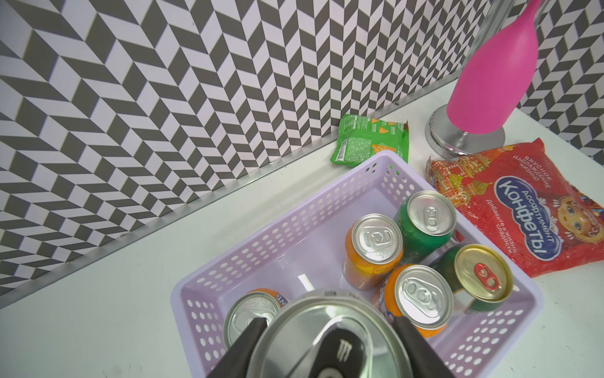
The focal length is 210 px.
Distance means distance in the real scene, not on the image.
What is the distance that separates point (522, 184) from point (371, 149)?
0.242m

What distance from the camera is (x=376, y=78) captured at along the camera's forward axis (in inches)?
16.47

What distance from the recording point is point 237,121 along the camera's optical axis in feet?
1.080

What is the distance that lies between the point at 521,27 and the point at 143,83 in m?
0.414

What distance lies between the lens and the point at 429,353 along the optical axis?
7.0 cm

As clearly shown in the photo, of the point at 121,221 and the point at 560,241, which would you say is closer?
the point at 560,241

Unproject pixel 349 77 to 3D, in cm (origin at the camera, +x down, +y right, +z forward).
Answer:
(-21.3, 5.3, 38.3)

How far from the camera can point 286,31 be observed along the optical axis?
0.911 feet

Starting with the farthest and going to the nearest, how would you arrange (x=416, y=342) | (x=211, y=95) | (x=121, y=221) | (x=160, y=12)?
(x=121, y=221) > (x=211, y=95) > (x=160, y=12) > (x=416, y=342)

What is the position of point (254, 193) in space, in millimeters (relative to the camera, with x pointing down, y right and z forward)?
(-15, -124, 396)

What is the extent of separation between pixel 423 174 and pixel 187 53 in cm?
40.5

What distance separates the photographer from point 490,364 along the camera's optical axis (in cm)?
20.4

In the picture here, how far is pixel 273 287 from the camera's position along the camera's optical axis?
1.041 ft

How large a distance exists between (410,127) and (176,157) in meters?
0.451

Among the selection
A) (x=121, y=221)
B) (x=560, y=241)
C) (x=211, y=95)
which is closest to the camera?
(x=211, y=95)

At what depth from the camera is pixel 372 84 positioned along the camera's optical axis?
1.397ft

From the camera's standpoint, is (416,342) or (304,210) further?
(304,210)

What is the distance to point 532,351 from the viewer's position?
279 millimetres

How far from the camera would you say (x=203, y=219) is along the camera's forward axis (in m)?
0.374

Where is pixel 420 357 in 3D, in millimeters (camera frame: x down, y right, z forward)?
(47, 32, 69)

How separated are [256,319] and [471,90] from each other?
1.152 ft

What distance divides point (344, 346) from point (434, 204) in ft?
0.726

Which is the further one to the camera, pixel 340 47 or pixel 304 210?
pixel 340 47
